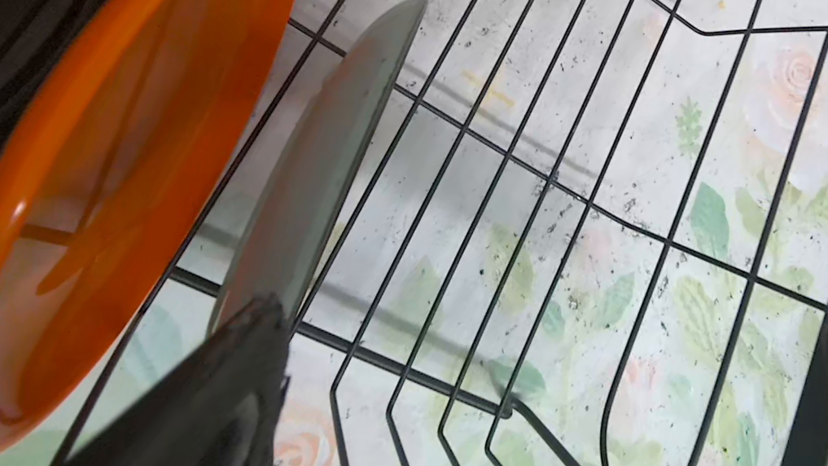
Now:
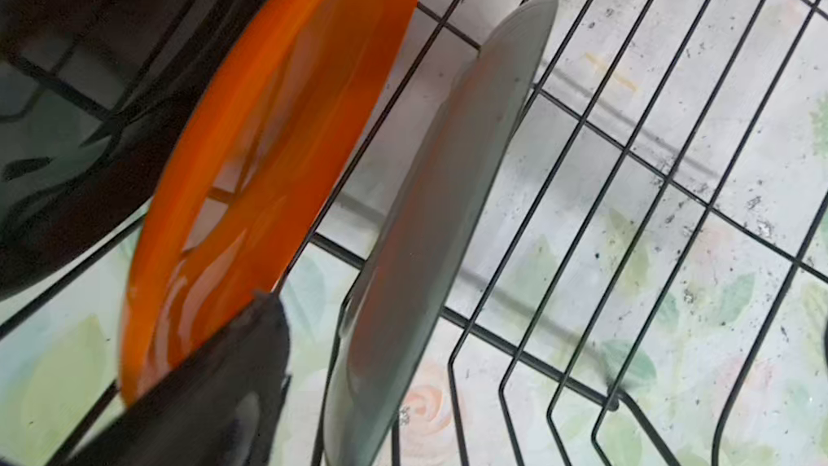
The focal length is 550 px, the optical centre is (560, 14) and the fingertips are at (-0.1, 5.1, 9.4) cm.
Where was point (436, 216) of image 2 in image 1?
[295, 216]
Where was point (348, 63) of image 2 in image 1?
[213, 78]
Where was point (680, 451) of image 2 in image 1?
[578, 458]
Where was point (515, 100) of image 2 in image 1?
[379, 82]
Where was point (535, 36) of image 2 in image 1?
[401, 27]
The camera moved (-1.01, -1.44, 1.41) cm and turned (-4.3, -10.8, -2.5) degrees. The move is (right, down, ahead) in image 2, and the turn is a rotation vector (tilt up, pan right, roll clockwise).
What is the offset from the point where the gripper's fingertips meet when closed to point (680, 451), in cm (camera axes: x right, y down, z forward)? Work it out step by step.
Match in image 1: (578, 458)
Lens distortion: small
Corrected for the turn = (578, 458) rotated by (4.3, 10.8, 2.5) degrees = (662, 404)
Shift in y = 404 − 451 = -47 px
Pixels from centre = 404 − 14 = 390 px
Depth = (focal length × move down − pixels from centre × move ahead) ÷ shift = (550 × (-1.44) − 390 × 1.41) ÷ (-47) = (-792 − 549.9) ÷ (-47) = -1341.9 ÷ (-47) = 28.6 cm
Right of the camera ≈ 6.3 cm
Down from the camera ≈ 21.4 cm
From the fingertips = (right, down, depth) − fingertips = (6.3, 21.4, 28.6) − (-0.1, 5.1, 9.4) = (6.4, 16.3, 19.2) cm
Between the fingers? no
